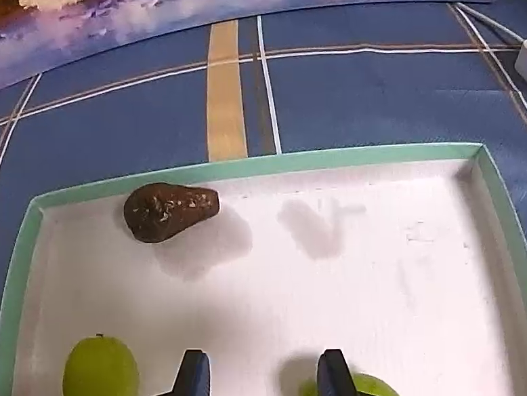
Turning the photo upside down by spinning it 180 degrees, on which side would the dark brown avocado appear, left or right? right
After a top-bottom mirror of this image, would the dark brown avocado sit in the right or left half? left
